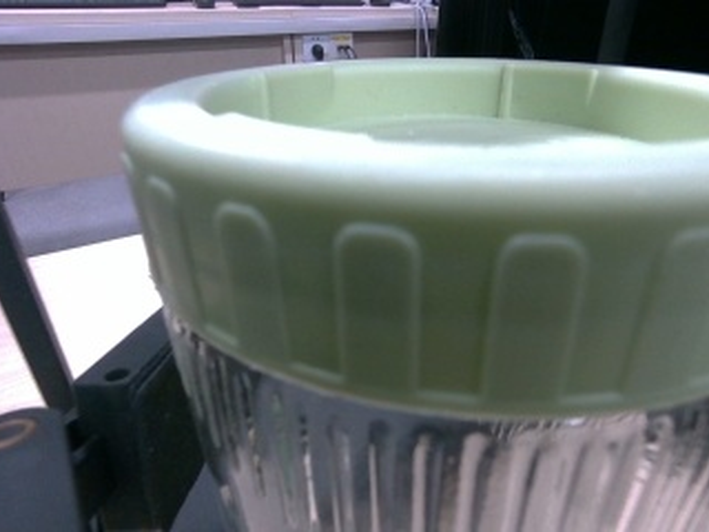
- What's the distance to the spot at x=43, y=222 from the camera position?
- Somewhere near 188 centimetres.
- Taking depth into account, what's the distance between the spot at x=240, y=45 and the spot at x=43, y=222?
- Around 104 centimetres, point to point.
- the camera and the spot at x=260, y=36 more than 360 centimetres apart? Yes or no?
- no
